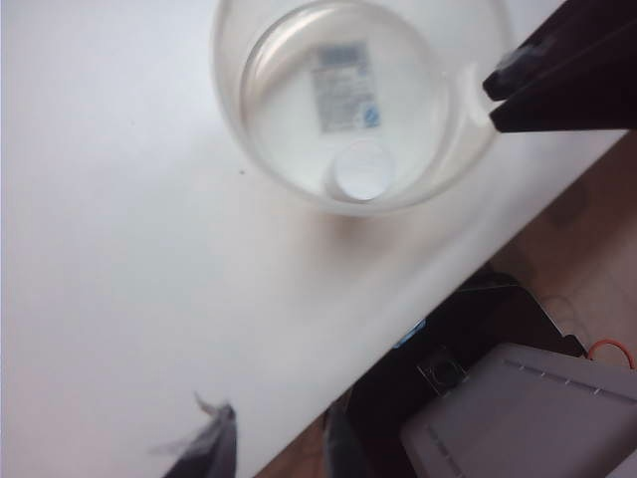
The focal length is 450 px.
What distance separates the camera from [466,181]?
0.304m

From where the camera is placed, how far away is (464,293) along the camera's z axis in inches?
37.70

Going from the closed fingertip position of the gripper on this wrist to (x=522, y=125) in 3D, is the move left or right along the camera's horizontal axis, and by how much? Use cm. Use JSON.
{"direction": "right", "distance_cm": 7.8}

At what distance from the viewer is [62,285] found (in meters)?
0.271

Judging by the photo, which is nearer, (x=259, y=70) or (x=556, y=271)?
(x=259, y=70)

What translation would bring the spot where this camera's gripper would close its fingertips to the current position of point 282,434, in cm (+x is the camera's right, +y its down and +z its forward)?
(-1.9, 8.6, 19.3)

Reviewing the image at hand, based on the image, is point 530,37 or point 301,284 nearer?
point 530,37

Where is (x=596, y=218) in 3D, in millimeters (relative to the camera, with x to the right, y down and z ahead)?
(661, -53, 1113)

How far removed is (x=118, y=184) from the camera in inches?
10.79

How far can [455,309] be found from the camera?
943 mm

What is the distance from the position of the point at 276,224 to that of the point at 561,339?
83.2 cm

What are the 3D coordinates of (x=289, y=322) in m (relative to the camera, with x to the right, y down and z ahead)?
(-0.024, 0.052, 0.288)

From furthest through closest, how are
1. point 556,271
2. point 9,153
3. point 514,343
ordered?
point 556,271, point 514,343, point 9,153

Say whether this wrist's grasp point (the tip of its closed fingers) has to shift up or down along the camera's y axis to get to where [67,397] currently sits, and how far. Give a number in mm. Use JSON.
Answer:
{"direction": "down", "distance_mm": 56}

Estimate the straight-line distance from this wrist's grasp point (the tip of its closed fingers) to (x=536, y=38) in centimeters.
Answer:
14.9

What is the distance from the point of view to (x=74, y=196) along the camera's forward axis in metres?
0.271

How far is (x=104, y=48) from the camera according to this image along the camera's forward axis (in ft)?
0.891

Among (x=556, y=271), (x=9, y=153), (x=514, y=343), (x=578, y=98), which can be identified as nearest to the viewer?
(x=578, y=98)

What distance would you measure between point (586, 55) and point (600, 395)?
56.5cm

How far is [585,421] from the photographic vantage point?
0.544 metres

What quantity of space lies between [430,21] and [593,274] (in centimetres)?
103.0

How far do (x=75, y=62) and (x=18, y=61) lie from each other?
0.032 m

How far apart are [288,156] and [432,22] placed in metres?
0.130

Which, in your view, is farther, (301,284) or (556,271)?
(556,271)

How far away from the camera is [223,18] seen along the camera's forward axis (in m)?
0.213

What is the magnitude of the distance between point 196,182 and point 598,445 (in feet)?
1.656

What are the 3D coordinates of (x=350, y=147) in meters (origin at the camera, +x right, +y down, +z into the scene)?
(0.012, -0.047, 0.228)
